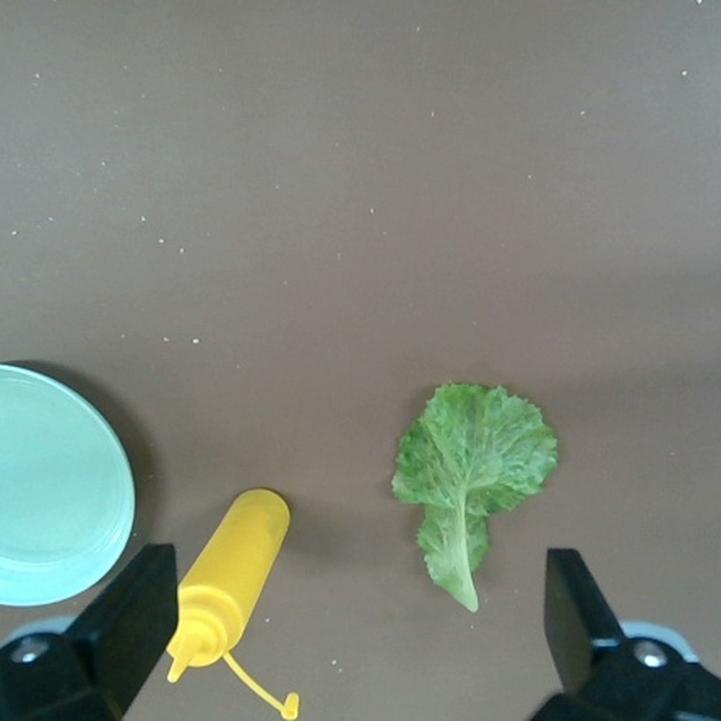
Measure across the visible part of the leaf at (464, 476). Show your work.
True size ≈ 14.1 cm
Opposite edges: (423, 553), (510, 394)
Apparent size = √((510 − 423)² + (553 − 394)²) = 181 px
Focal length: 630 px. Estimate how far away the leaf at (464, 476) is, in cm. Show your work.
Depth = focal length × true size ÷ apparent size = 630 × 14.1 ÷ 181 = 49.1 cm
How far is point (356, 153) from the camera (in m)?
0.437
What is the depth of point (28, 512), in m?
0.497
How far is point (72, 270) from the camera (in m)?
0.460
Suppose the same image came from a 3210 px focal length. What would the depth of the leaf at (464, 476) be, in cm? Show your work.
Depth = focal length × true size ÷ apparent size = 3210 × 14.1 ÷ 181 = 250.1 cm
